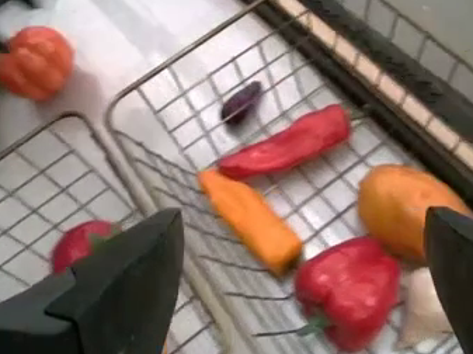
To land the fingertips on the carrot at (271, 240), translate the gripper 0.4 centimeters left, 13.9 centimeters down and 22.3 centimeters forward.
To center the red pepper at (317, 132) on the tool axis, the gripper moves 3.6 centimeters right and 7.0 centimeters down.
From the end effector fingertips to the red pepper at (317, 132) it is 29.7 centimeters.
